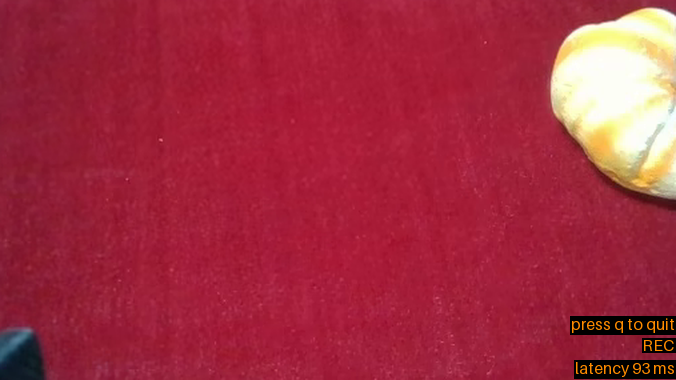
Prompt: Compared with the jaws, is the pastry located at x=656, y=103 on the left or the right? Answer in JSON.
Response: {"value": "right"}

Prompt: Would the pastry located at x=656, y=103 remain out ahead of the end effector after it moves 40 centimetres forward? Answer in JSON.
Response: {"value": false}

